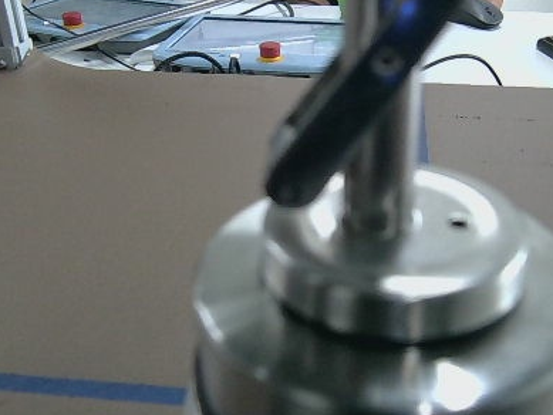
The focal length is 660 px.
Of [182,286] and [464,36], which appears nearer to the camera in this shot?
[182,286]

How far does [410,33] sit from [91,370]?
0.884 ft

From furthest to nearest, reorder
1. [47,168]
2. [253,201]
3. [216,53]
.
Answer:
[216,53] > [47,168] > [253,201]

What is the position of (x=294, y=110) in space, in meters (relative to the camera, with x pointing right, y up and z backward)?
(0.002, 0.011, -0.077)

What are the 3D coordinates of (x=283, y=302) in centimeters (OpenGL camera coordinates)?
(0.1, -1.1, -7.8)

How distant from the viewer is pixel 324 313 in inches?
2.88

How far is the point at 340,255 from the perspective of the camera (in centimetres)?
7.5

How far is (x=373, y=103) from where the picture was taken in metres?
0.07

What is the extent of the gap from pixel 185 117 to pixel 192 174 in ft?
0.33

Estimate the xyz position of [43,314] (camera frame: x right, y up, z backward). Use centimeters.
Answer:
(-11.6, -5.3, -33.4)

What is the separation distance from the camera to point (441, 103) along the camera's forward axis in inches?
22.30

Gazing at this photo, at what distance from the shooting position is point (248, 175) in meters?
0.46

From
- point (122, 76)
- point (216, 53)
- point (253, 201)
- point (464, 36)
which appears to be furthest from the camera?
point (464, 36)

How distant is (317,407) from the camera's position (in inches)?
2.69

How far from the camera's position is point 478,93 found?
58.5cm

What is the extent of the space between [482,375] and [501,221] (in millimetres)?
21

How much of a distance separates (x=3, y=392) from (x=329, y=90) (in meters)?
0.27

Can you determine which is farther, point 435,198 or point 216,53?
point 216,53

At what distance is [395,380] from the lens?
68mm

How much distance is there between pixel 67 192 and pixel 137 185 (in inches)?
1.76

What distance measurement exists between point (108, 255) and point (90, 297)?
3.8 cm

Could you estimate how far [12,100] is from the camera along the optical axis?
0.58 m

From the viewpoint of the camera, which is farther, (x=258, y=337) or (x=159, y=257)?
(x=159, y=257)
